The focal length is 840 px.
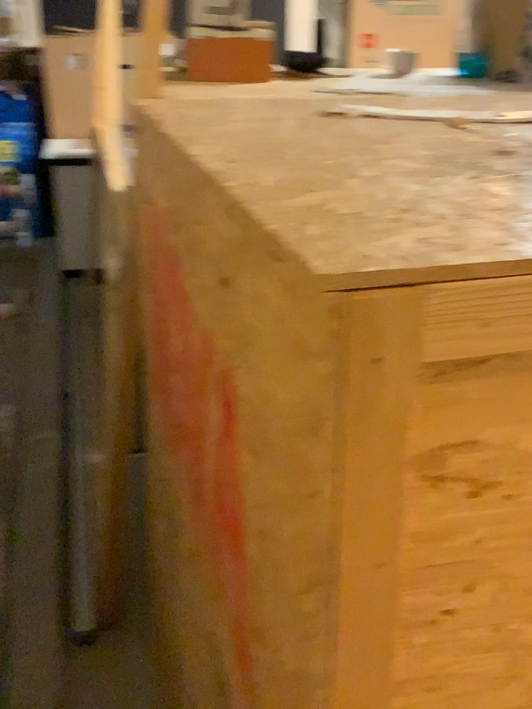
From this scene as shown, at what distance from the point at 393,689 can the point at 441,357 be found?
339 millimetres

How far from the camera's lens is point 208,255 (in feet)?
3.07

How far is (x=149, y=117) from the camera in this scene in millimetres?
1323

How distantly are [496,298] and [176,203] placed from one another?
22.6 inches

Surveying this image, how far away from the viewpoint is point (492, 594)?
79 centimetres

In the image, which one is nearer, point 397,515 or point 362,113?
point 397,515

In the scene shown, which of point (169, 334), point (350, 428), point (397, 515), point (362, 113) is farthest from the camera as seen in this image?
point (362, 113)

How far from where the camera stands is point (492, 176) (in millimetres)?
927

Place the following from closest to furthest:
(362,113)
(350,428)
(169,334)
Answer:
(350,428) → (169,334) → (362,113)

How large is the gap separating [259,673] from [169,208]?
1.99ft

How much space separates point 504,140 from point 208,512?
2.12 ft

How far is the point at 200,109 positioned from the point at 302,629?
926mm

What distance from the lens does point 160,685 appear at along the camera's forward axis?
175cm

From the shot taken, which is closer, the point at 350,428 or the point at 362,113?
the point at 350,428

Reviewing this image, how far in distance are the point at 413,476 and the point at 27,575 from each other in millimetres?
1917

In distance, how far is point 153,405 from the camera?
1504mm

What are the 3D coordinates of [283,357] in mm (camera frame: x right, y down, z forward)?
(14, 3, 699)

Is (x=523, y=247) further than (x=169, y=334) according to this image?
No

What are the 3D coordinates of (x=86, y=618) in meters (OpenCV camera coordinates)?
(-0.48, 0.70, 2.31)

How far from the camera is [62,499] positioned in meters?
2.70

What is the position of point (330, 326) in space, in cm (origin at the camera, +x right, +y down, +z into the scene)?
(5, -2, 62)

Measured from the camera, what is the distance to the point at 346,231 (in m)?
0.71

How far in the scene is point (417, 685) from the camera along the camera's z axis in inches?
31.8
